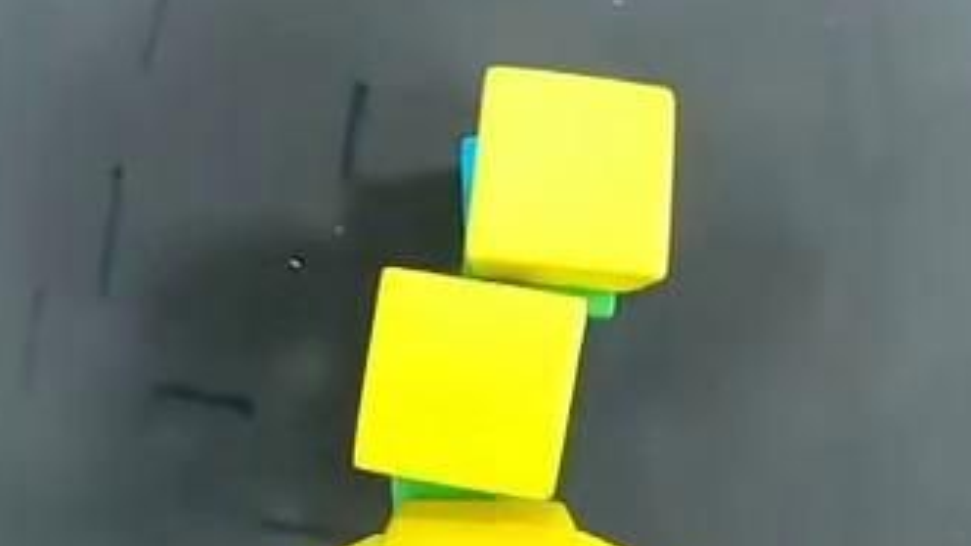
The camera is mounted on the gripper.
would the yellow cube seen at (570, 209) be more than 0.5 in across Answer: Yes
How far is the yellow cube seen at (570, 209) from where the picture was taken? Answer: 89 mm
